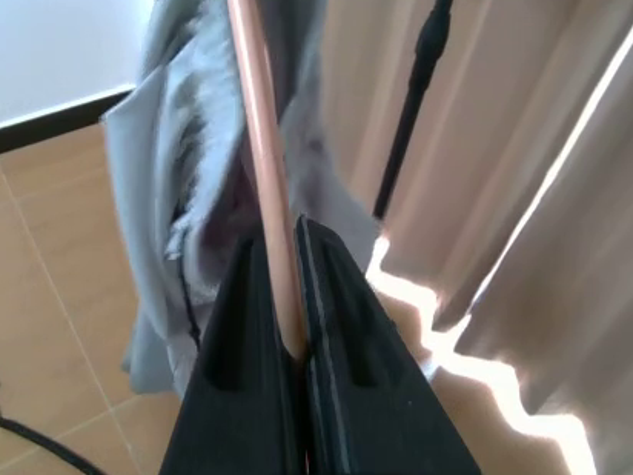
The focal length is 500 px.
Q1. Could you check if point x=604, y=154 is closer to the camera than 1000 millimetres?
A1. yes

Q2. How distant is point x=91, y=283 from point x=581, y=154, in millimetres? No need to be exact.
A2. 1118 millimetres

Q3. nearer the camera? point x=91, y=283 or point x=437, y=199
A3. point x=437, y=199

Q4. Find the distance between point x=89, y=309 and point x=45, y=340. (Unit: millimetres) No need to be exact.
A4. 129 millimetres

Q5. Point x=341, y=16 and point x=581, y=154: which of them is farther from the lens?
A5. point x=341, y=16

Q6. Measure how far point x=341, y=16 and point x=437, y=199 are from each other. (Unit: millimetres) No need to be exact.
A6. 421 millimetres

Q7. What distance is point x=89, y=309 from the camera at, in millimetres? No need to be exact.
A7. 1209 millimetres

